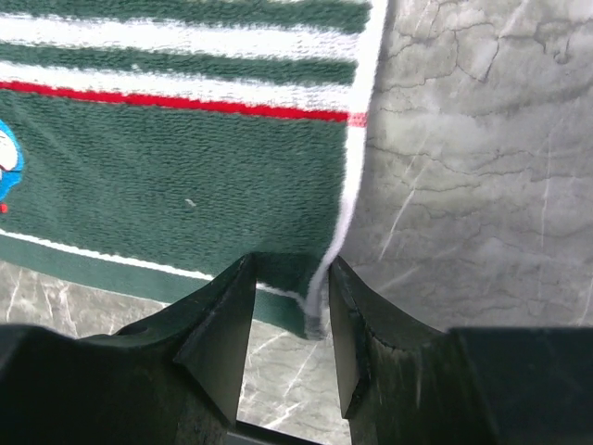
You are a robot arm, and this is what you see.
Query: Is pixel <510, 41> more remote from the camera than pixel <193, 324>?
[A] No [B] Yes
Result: [B]
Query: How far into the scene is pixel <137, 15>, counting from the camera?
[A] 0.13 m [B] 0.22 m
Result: [A]
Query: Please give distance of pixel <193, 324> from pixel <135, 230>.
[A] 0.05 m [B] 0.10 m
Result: [B]
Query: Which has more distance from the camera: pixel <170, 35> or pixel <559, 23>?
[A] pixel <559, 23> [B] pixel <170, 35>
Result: [B]
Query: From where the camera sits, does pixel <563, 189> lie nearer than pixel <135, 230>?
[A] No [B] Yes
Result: [B]
